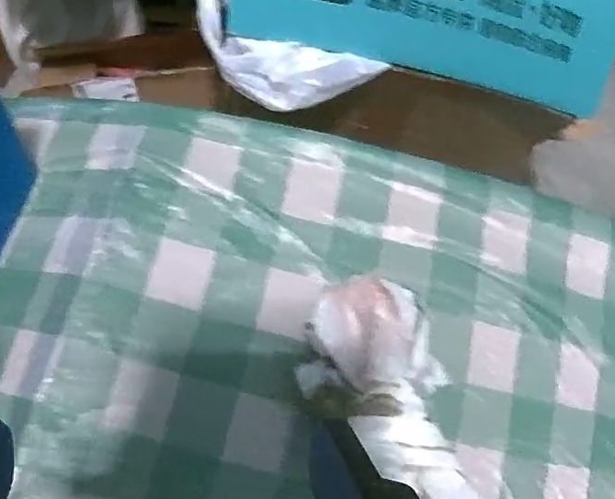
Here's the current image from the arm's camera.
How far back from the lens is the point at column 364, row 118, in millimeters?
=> About 533 millimeters from the camera.
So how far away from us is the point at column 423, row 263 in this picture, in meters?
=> Approximately 0.32 meters.
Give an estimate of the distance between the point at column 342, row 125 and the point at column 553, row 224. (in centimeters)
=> About 26 centimeters apart.
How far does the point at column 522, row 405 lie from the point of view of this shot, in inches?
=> Roughly 12 inches.
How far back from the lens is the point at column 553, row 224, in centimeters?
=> Depth: 33 centimeters.
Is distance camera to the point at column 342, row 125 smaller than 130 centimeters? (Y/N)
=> Y
